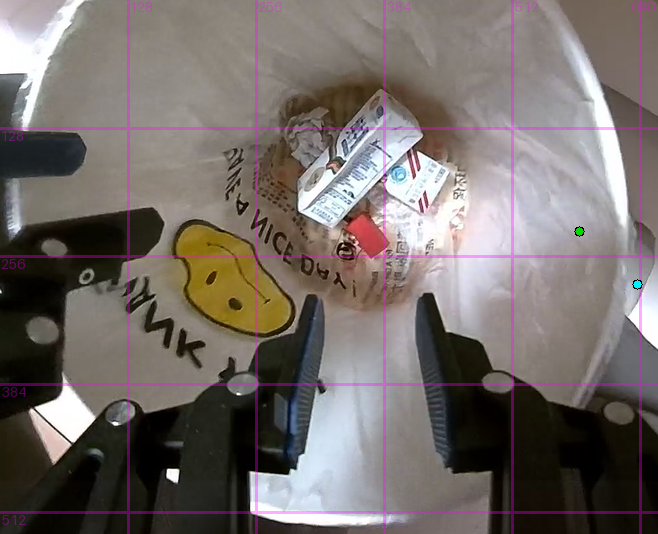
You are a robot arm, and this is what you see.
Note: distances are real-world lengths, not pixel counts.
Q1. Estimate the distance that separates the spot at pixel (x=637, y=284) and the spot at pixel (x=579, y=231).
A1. About 30.0 cm

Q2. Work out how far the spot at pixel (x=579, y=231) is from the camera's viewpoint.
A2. About 11.6 cm

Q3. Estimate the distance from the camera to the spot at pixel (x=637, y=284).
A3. About 31.8 cm

